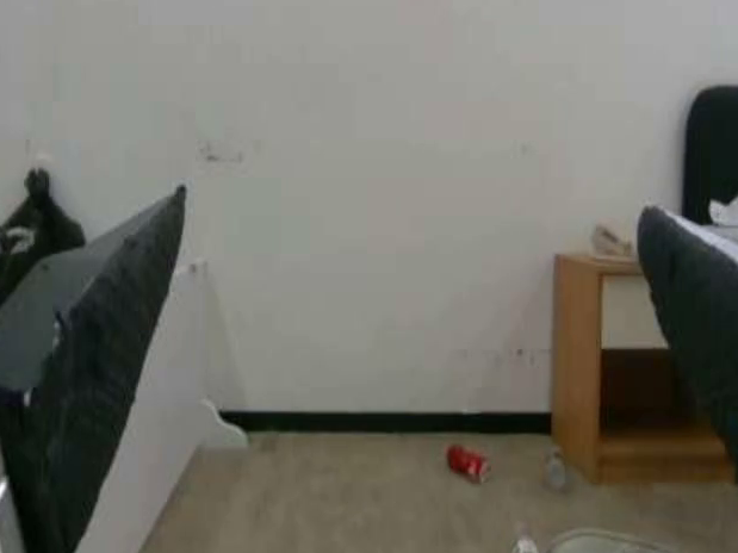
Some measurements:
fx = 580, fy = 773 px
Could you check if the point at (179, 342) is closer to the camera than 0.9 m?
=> Nope
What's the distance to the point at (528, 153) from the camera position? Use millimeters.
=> 1807 mm from the camera.
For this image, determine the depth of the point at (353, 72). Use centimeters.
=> Around 175.7 cm.
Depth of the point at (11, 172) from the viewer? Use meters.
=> 1.744 m.
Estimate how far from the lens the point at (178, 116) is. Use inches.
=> Roughly 68.8 in from the viewpoint.
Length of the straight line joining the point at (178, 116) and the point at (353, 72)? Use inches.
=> roughly 21.3 in
